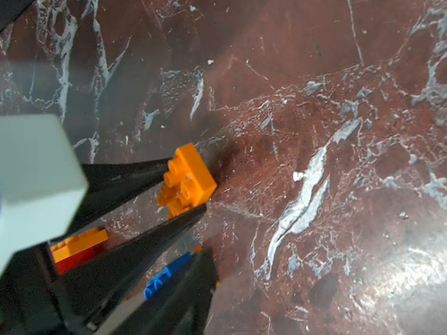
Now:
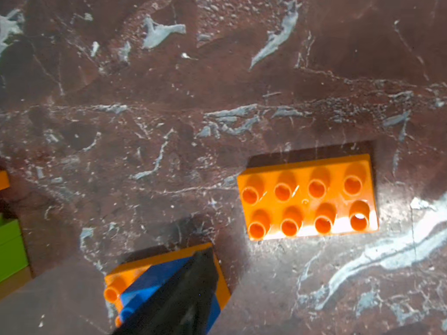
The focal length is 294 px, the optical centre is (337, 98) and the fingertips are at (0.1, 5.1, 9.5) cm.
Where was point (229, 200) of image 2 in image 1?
[202, 212]
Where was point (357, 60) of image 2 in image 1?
[236, 93]
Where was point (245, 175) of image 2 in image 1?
[206, 192]
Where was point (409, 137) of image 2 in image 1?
[276, 131]
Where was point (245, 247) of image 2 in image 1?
[218, 243]
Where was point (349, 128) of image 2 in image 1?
[245, 138]
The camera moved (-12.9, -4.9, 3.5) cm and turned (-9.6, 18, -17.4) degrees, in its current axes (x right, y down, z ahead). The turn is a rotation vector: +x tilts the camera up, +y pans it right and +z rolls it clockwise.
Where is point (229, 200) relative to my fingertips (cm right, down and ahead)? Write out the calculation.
Same point in image 1: (202, 212)
Lens distortion: small
Without the rotation = (202, 212) rotated by (9.6, -18, 17.4) degrees = (48, 110)
Disparity in x = 48 - 229 = -181 px
Pixels from centre = 48 - 337 = -289 px
Depth = (focal length × move right - pixels from centre × move ahead) / disparity = (294 × (-12.9) - (-289) × 3.5) / (-181) = (-3792.6 - (-1011.5)) / (-181) = -2781.1 / (-181) = 15.4 cm
Right of the camera ≈ -5.7 cm
Down from the camera ≈ 5.0 cm
Offset = (right, down, depth) - fingertips = (-5.7, 5.0, 15.4) - (0.1, 5.1, 9.5) = (-5.8, -0.1, 5.9) cm
Between the fingers? no
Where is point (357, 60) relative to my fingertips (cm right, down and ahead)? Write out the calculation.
Same point in image 1: (236, 93)
Lens distortion: small
Without the rotation = (236, 93) rotated by (9.6, -18, 17.4) degrees = (129, -15)
Disparity in x = 129 - 357 = -228 px
Pixels from centre = 129 - 337 = -208 px
Depth = (focal length × move right - pixels from centre × move ahead) / disparity = (294 × (-12.9) - (-208) × 3.5) / (-228) = (-3792.6 - (-728)) / (-228) = -3064.6 / (-228) = 13.4 cm
Right of the camera = (x - centre x) × depth / focal length = (357 - 337) × 13.4 / 294 = 0.9 cm
Down from the camera = (y - centre y) × depth / focal length = (60 - 98) × 13.4 / 294 = -1.7 cm
Offset = (right, down, depth) - fingertips = (0.9, -1.7, 13.4) - (0.1, 5.1, 9.5) = (0.8, -6.8, 3.9) cm
Between the fingers? no
